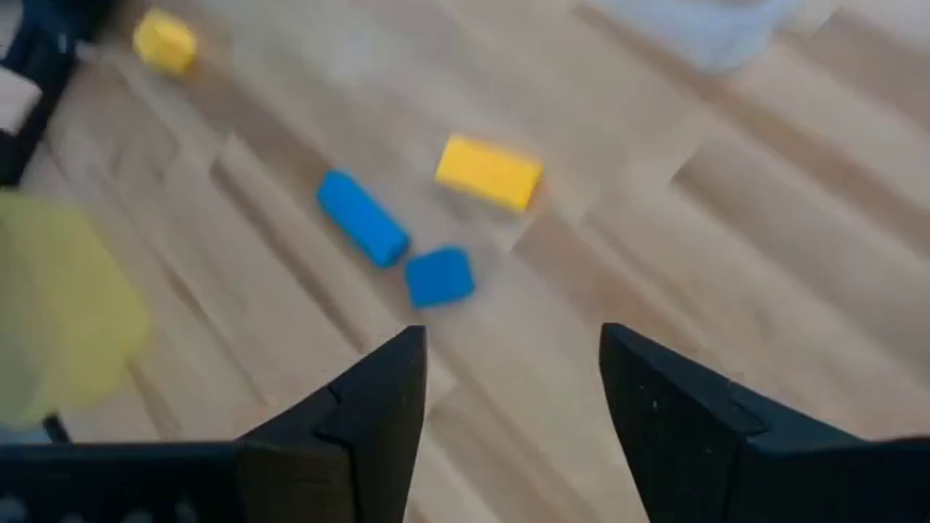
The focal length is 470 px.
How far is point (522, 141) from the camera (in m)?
0.298
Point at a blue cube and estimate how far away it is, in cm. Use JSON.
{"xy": [438, 273], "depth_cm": 29.0}
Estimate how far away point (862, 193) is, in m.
0.232
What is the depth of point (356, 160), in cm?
34.4
